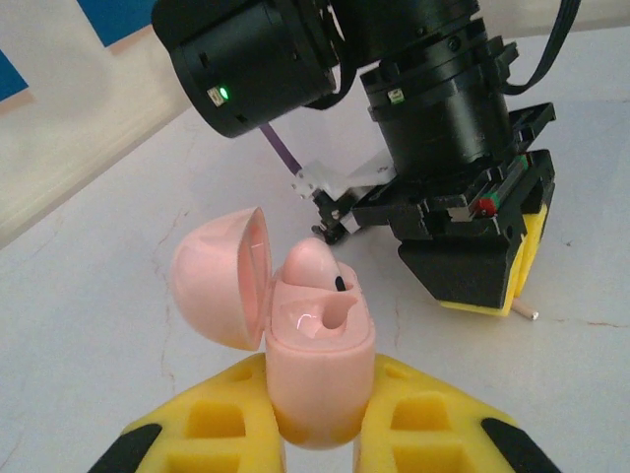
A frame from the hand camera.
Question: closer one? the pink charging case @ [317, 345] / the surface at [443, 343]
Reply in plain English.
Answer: The pink charging case @ [317, 345] is closer.

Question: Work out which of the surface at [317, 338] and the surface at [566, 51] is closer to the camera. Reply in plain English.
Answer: The surface at [317, 338] is nearer.

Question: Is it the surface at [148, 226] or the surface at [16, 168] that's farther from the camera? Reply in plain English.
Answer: That's the surface at [16, 168].

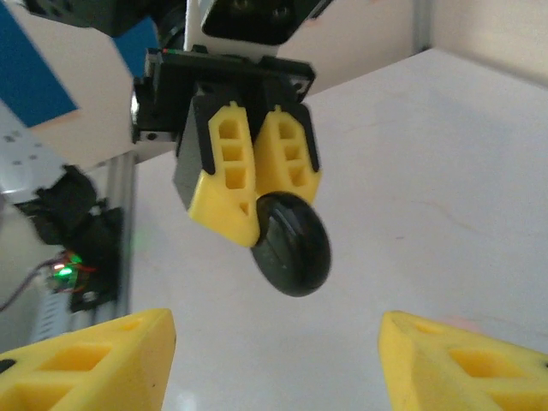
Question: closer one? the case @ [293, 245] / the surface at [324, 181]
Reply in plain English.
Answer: The case @ [293, 245] is closer.

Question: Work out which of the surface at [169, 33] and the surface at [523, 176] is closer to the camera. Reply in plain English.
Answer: The surface at [169, 33] is nearer.

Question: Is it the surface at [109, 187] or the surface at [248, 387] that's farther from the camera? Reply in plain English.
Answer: That's the surface at [109, 187].

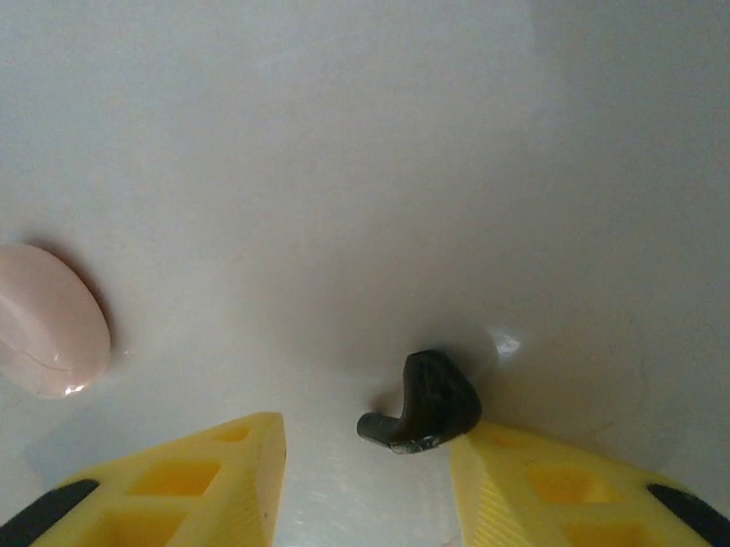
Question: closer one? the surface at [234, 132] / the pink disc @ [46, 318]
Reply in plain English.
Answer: The surface at [234, 132] is closer.

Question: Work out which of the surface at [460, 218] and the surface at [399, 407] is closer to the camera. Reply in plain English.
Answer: The surface at [460, 218] is nearer.

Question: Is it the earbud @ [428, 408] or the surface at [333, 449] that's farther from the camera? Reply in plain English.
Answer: That's the surface at [333, 449].

